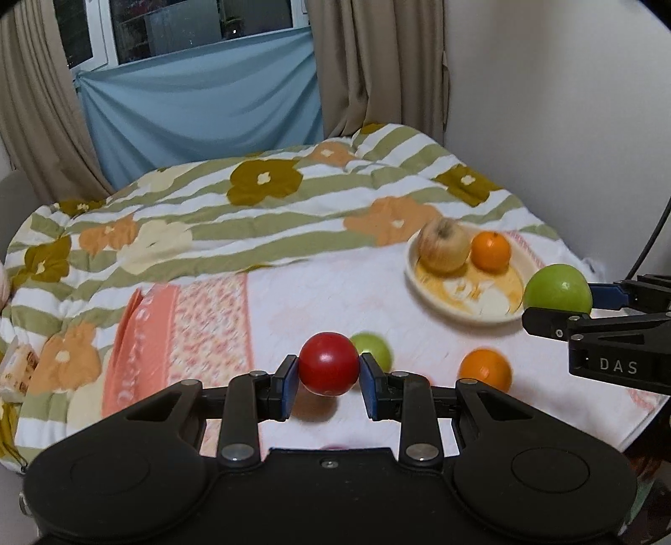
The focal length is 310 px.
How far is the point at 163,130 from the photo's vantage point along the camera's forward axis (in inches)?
47.44

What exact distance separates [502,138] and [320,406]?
1277 mm

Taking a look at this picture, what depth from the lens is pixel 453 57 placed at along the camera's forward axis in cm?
107.3

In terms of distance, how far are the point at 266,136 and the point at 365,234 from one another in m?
0.960

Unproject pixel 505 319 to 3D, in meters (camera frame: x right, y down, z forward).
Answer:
(0.199, 0.032, 0.318)

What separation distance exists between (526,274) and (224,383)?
428 mm

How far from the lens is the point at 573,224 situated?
2.766 ft

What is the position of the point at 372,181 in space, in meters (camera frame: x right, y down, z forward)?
(0.131, -0.347, 0.939)

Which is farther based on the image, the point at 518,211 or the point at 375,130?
the point at 375,130

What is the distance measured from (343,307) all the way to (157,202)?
94.8 cm

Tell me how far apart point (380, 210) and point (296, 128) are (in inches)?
33.95

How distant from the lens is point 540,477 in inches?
1.75

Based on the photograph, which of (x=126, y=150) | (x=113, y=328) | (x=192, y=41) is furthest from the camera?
(x=126, y=150)

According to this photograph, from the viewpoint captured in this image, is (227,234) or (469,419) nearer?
(469,419)

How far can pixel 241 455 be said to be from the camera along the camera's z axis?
6.0 centimetres

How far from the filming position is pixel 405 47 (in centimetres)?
106.9

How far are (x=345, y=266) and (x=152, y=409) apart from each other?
0.384 meters

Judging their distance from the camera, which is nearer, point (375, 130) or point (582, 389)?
point (582, 389)

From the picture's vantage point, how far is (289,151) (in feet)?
4.167

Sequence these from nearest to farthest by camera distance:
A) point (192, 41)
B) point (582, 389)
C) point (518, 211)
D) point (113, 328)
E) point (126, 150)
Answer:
point (582, 389) → point (113, 328) → point (518, 211) → point (192, 41) → point (126, 150)

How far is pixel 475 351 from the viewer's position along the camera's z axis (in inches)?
11.49

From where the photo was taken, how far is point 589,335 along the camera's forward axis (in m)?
0.111

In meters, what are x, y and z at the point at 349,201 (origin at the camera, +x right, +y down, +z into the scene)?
(0.056, -0.264, 0.890)
